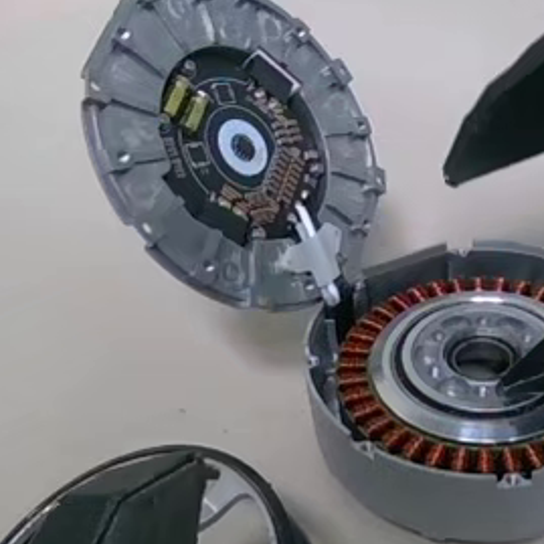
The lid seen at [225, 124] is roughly 8.7 cm across.
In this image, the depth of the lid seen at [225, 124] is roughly 20.8 cm.
